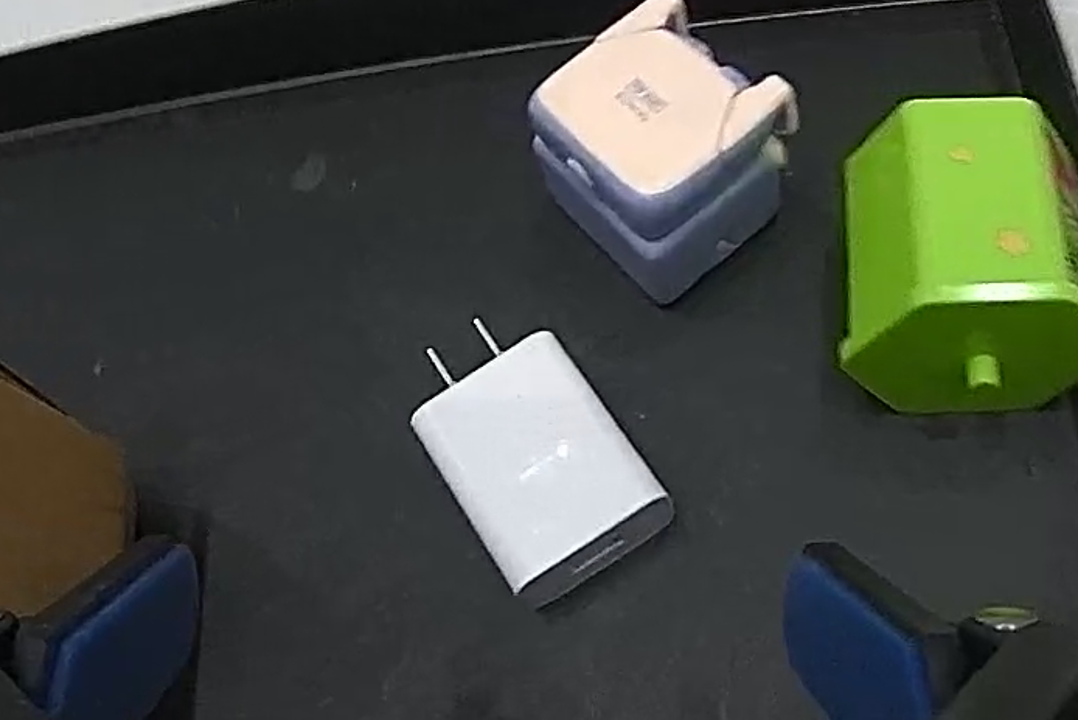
The horizontal direction the white plug charger must move in the image to reach the green block @ 968,255 is right.
The black tray @ 299,248 lies, in relation to the white plug charger, on the left side of it in the image.
Vertical direction of the black tray @ 299,248 from the white plug charger in the frame: up
Toward the green block @ 968,255, the white plug charger must move in the image in this vertical direction: up.
the black tray @ 299,248 is the destination; in depth from the camera, the green block @ 968,255 goes farther
